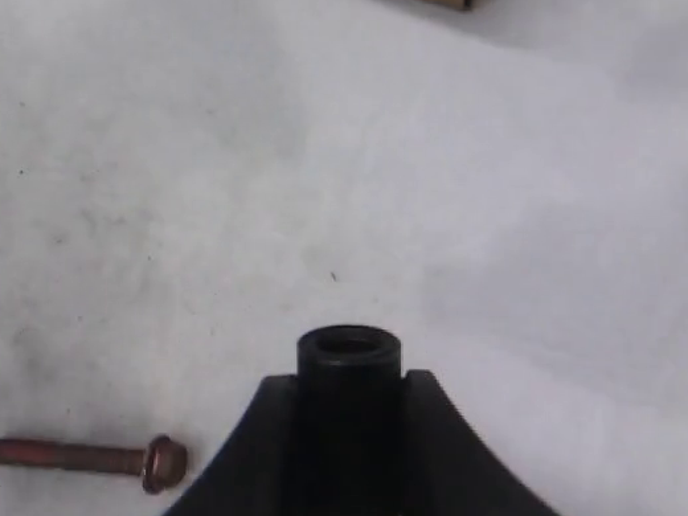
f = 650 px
The estimated depth of the spot at (185, 418) from the camera is 0.251 metres.
Looking at the black sleeve seen at (347, 451) and the bolt seen at (87, 457), the one further back is the bolt.
From the black sleeve seen at (347, 451) to the bolt seen at (87, 457) it is 0.172 metres.
The spot at (484, 86) sits 0.244 metres from the camera.
The distance between the lens and the spot at (552, 252) is 0.238 metres.
From the look of it, the spot at (498, 393) is 0.237 metres from the camera.
